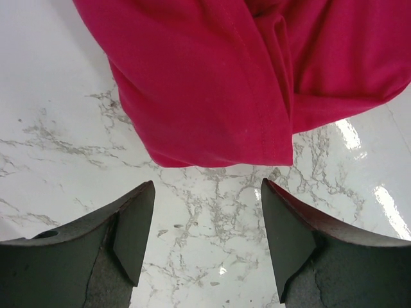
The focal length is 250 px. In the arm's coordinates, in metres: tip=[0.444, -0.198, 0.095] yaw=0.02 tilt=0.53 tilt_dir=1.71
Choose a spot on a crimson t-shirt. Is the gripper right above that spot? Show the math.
Crimson t-shirt: pixel (212, 77)
Going straight down, the gripper lands at: (210, 162)
Offset right in the picture ≈ 0.001 m
Offset up in the picture ≈ 0.060 m
Picture right, in the arm's axes = (cos(yaw), sin(yaw)) = (cos(0.02), sin(0.02)) = (1.000, 0.020)
Picture up, in the arm's axes = (-sin(yaw), cos(yaw)) = (-0.020, 1.000)
Move = offset right × picture right + offset up × picture up = 0.001 × (1.000, 0.020) + 0.060 × (-0.020, 1.000) = (0.000, 0.060) m
Goal = tip + move = (0.444, -0.198) + (0.000, 0.060) = (0.444, -0.138) m
Distance to move = √(0.000² + 0.060²) = 0.060 m
Lined up (within 0.02 m)? 0.060 ≥ 0.02, so no
